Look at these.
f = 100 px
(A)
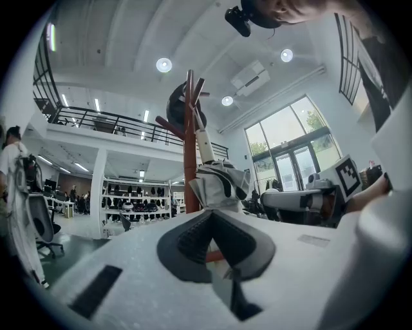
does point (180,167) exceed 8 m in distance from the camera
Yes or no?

No

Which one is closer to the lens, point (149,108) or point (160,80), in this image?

Point (160,80)

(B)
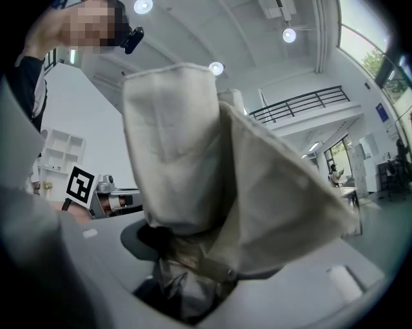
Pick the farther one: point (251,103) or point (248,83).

Point (251,103)

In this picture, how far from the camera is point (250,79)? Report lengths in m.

3.28 m

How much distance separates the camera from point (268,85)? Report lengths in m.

3.16 m

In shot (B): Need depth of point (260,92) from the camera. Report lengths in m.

3.46 m

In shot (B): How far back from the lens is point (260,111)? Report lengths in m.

3.25 m

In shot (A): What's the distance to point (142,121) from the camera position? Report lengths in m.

3.05 m

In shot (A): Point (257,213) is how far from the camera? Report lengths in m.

3.41 m

